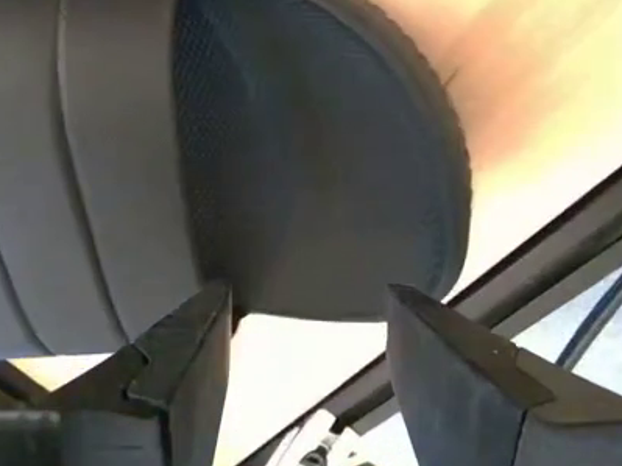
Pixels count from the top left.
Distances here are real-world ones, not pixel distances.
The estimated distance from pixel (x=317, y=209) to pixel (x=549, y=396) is 0.084 m.
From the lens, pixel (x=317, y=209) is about 0.138 m away.
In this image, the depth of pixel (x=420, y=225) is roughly 0.135 m.
